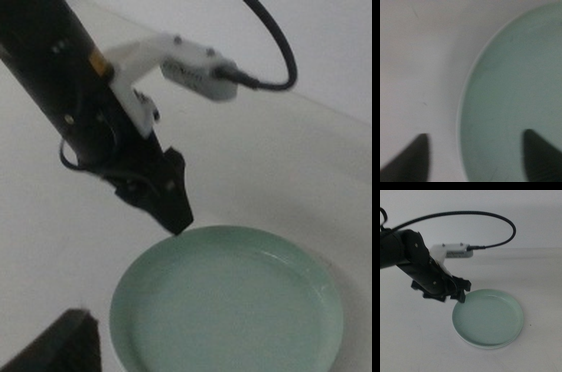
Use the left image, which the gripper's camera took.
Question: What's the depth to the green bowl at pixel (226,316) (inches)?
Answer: Close to 21.4 inches.

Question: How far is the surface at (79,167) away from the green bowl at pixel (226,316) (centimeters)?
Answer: About 18.2 centimeters apart.

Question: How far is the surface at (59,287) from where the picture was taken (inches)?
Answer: Estimated at 22.5 inches.

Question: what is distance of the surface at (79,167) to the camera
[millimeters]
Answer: Depth: 462 millimeters.

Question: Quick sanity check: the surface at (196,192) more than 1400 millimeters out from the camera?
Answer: no

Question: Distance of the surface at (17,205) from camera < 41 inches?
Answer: yes

